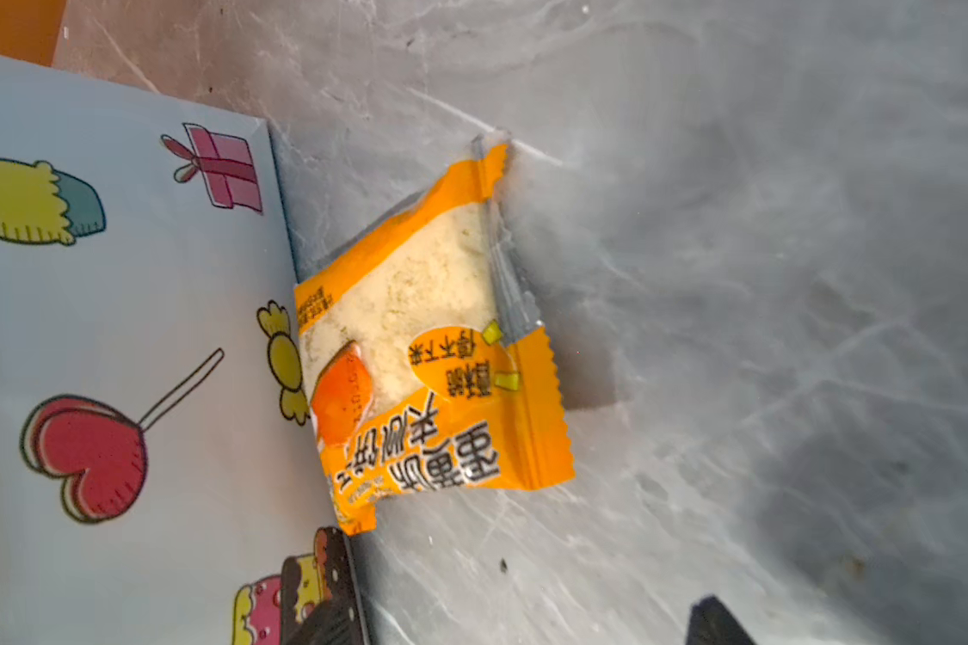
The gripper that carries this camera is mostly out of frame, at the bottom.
In the tool frame, the orange-yellow packet at (x=423, y=334)'s up/down displacement from the approach line is 1.4 cm up.
The left-right offset of the orange-yellow packet at (x=423, y=334) with respect to the end effector is 2.1 cm to the left.
From the look of it, the orange-yellow packet at (x=423, y=334) is 14.6 cm from the camera.
